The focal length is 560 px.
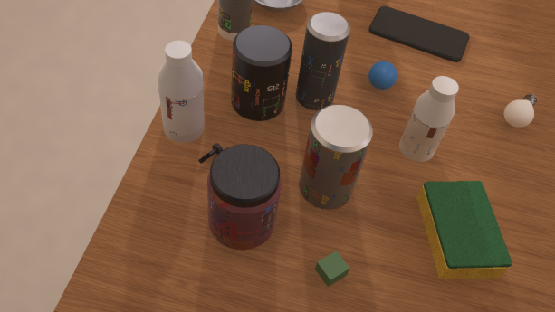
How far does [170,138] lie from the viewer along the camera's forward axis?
2.349 ft

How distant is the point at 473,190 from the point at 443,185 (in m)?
0.036

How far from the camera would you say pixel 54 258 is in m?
1.598

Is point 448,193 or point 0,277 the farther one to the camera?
point 0,277

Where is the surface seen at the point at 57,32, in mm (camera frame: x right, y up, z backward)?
(-878, 494, -2160)

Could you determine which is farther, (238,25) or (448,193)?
(238,25)

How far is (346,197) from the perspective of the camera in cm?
66.1

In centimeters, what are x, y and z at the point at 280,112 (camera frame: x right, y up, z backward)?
(0.3, 5.9, -75.3)

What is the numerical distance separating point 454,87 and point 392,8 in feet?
0.989

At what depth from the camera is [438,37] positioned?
2.850 feet

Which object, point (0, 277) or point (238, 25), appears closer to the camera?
point (238, 25)

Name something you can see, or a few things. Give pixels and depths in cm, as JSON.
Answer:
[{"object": "bottle", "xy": [181, 93], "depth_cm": 64.1}, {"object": "sponge", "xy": [463, 231], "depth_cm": 63.3}, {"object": "can", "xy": [321, 60], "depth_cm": 68.7}]

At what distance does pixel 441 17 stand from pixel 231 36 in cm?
34.8

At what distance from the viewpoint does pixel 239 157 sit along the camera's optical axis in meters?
0.580

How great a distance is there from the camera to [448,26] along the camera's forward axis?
34.90 inches

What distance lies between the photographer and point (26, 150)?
1.812 m

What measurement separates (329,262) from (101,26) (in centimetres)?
187.4

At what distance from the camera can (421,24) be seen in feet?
2.900
